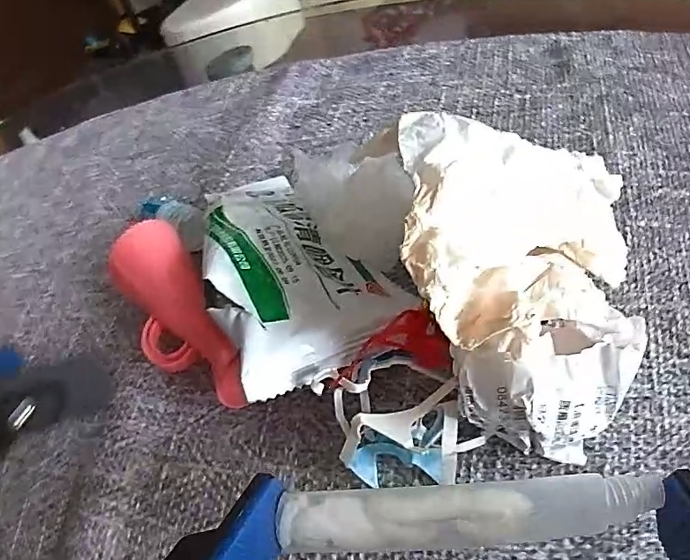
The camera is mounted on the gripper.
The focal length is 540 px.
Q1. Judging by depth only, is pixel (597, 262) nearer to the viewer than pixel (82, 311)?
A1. Yep.

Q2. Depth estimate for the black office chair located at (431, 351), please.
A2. I can't find the black office chair in this picture.

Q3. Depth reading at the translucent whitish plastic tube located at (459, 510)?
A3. Approximately 10.1 centimeters.

